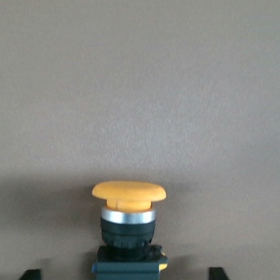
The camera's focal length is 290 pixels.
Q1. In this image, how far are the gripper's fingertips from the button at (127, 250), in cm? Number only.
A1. 2.1

